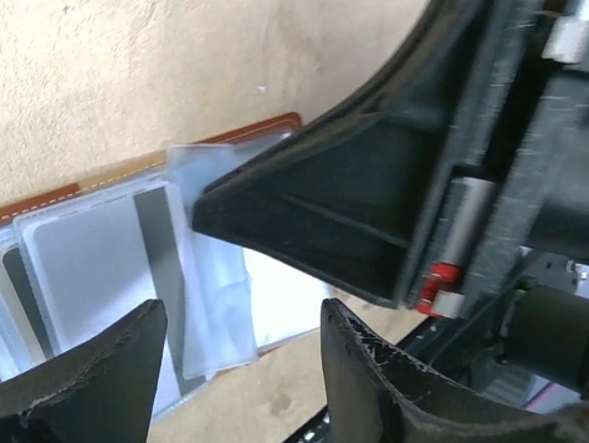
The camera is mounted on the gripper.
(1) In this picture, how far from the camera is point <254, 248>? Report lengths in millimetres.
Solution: 177 mm or so.
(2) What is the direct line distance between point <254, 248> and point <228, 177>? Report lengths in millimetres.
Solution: Best guess: 28 mm.
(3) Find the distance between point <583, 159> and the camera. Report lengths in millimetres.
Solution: Roughly 139 mm from the viewpoint.
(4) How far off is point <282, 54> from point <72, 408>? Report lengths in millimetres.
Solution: Somewhere around 172 mm.
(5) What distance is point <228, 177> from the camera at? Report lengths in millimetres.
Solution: I'd say 178 mm.
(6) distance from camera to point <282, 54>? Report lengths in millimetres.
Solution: Close to 208 mm.
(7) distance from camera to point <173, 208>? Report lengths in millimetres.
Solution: That's 188 mm.
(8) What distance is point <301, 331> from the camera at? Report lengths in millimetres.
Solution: I'd estimate 249 mm.
